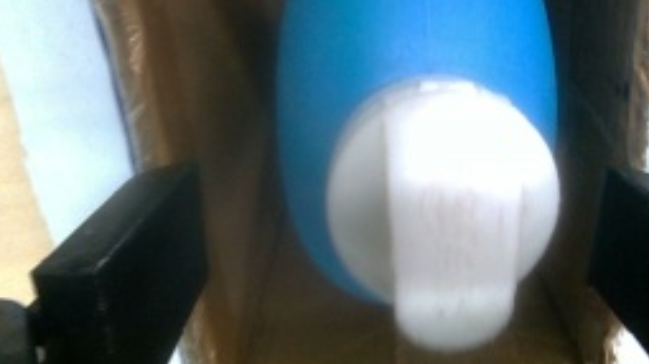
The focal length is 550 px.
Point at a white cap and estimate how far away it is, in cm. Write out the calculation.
Position in the image: (444, 207)
Endpoints: (387, 302), (492, 92)
Size in the image = √((492 − 387)² + (302 − 92)²) = 235 px
Real size ≈ 2.8 cm
Depth = focal length × real size / size in the image = 550 × 2.8 / 235 = 6.6 cm
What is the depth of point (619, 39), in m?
0.103
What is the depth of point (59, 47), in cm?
26.6
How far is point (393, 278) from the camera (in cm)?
6.6
